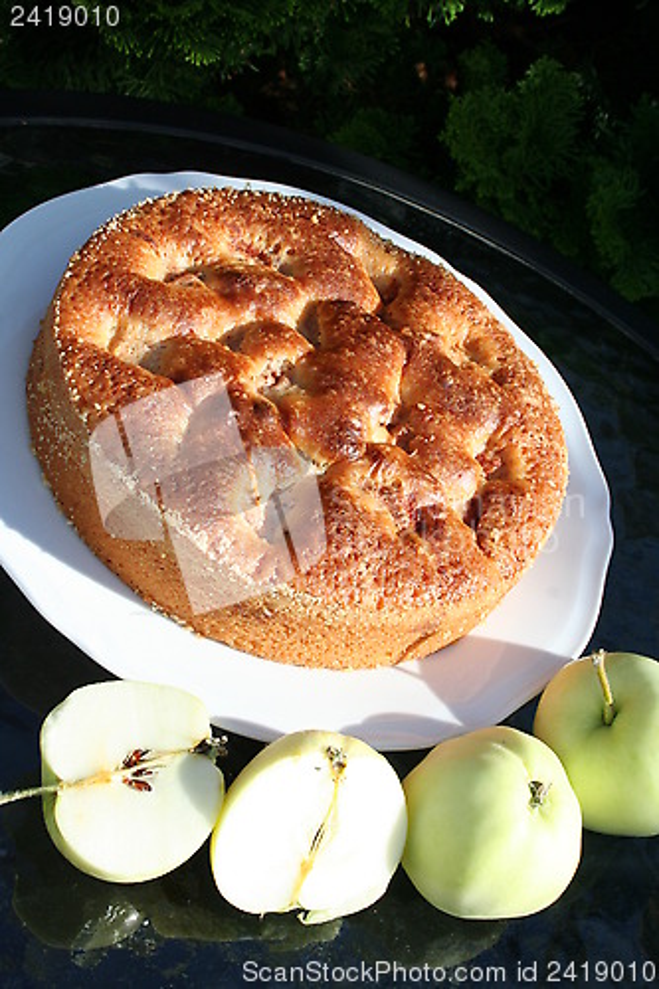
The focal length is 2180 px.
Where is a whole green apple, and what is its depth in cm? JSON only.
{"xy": [491, 825], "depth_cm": 77.6}
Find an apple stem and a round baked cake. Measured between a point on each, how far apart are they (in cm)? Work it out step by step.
Apple stem: pixel (604, 687), depth ≈ 83.1 cm
Round baked cake: pixel (293, 430), depth ≈ 84.6 cm
Difference across the image ≈ 15.4 cm
Depth difference = 84.6 - 83.1 = 1.5 cm
Straight-line distance = sqrt(difference across the image^2 + depth difference^2) = sqrt(15.4^2 + 1.5^2) = 15.5 cm
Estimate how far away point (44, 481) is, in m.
0.859
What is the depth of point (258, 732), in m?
0.821
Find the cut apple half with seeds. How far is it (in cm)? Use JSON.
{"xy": [129, 778], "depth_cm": 76.4}
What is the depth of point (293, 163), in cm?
108.5
